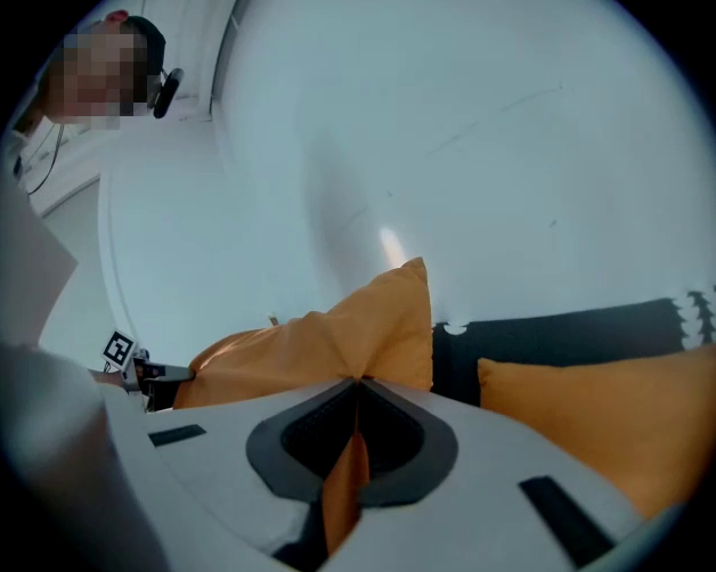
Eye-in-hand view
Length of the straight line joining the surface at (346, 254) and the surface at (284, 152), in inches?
18.0
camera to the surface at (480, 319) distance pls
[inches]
10.8
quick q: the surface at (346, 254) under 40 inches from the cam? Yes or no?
Yes
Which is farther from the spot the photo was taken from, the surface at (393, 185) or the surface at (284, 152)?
surface at (284, 152)
